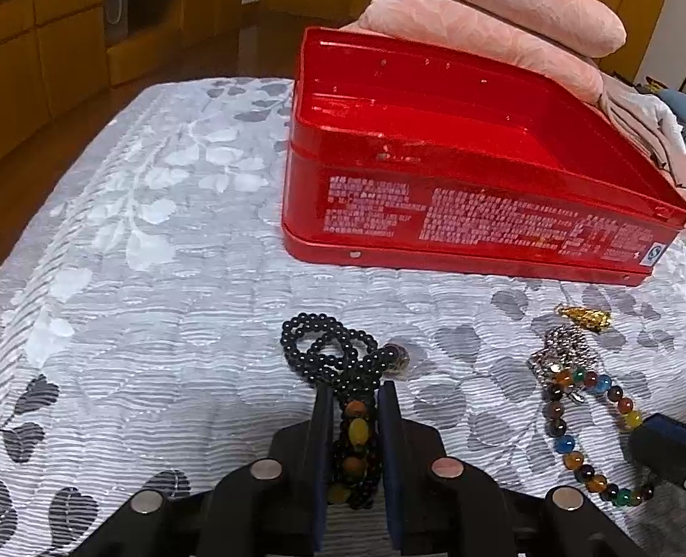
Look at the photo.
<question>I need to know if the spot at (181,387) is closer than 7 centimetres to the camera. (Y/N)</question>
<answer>N.</answer>
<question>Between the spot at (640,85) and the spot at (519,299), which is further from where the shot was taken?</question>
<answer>spot at (640,85)</answer>
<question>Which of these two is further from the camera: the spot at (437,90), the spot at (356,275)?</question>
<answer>spot at (437,90)</answer>
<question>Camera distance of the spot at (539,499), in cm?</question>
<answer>6.7</answer>
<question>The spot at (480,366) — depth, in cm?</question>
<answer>15.7</answer>
